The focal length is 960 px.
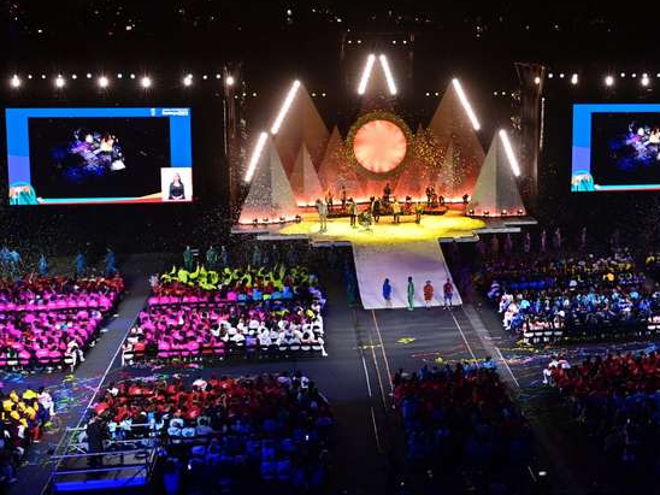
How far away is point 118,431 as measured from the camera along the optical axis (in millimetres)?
17028

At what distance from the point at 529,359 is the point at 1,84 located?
65.7 feet

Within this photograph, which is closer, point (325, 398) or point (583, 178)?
point (325, 398)

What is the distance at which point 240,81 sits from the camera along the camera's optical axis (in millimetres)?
33961

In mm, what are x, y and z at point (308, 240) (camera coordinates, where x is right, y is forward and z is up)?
(-679, 31692, 244)

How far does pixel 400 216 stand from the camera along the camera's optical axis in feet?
113

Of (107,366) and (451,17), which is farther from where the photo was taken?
(451,17)

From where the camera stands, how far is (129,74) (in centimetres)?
3248

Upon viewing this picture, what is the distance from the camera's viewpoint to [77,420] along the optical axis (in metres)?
18.9

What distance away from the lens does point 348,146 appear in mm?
35691

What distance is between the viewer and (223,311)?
24.4 m

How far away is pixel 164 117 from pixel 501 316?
14.1 meters

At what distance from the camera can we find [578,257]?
102 ft

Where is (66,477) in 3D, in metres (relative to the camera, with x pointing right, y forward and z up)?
(-4.24, 15.95, -3.72)

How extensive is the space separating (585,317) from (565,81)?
12659 millimetres

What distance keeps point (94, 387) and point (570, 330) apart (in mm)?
11115

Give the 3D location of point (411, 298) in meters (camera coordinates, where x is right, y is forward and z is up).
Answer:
(2.26, 26.51, -1.40)

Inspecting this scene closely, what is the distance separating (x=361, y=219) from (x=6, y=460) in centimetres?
1887

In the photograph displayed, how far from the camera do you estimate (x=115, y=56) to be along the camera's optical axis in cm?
3250

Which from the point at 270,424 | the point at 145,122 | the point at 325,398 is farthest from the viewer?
the point at 145,122

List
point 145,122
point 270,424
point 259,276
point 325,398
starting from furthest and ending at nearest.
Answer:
point 145,122, point 259,276, point 325,398, point 270,424

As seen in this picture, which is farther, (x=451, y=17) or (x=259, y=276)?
(x=451, y=17)

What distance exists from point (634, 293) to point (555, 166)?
398 inches
